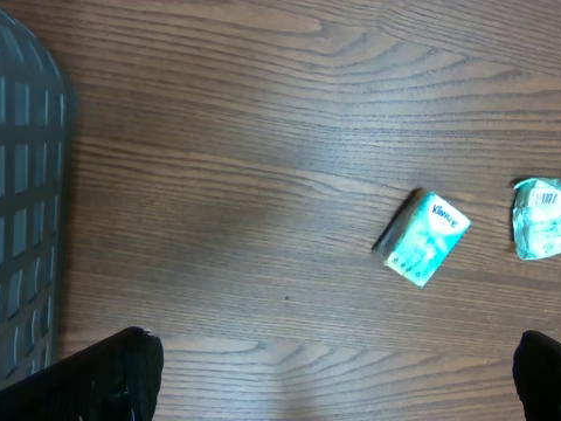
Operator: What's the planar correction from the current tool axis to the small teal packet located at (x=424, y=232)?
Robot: right by 77 mm and down by 86 mm
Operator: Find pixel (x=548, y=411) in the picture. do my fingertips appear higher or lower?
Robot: higher
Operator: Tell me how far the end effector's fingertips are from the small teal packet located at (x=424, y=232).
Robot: 242 mm
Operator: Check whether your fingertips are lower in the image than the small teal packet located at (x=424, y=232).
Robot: yes
